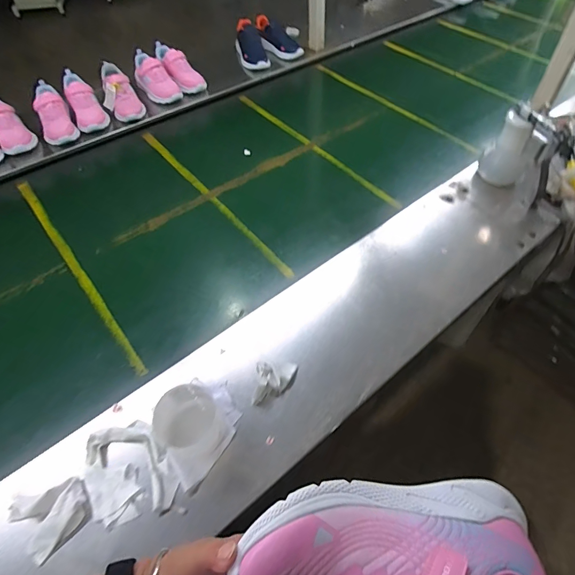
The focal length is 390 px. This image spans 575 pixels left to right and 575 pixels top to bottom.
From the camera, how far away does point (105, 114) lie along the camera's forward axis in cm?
111.2

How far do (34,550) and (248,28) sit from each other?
1.444 meters

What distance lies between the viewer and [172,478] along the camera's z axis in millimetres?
593

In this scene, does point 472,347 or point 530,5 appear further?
point 530,5

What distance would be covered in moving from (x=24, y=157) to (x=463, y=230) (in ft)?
3.723

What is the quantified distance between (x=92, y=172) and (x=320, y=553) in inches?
42.60

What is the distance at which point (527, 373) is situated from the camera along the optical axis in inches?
51.15

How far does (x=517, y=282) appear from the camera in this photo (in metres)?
1.075

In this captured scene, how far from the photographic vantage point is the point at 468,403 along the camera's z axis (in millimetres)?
1304

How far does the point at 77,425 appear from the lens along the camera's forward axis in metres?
0.665

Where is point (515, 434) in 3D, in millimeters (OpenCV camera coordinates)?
(757, 484, 1246)

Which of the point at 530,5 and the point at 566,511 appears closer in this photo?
the point at 566,511

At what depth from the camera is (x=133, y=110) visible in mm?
1145

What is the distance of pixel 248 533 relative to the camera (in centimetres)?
30.9

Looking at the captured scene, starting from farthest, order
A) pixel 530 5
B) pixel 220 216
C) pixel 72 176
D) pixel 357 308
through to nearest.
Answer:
1. pixel 530 5
2. pixel 72 176
3. pixel 220 216
4. pixel 357 308

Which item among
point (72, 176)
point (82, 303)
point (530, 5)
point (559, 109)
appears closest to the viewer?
point (82, 303)

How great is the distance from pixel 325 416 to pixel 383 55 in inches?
53.18

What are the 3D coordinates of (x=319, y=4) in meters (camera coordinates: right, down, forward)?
(0.110, -0.938, 1.251)

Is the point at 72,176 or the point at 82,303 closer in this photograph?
the point at 82,303

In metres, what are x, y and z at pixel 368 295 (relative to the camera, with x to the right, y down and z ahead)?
(0.168, 0.015, 0.784)

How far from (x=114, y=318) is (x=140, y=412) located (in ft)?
0.723

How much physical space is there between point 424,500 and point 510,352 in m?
1.222

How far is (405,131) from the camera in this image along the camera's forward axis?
115.4cm
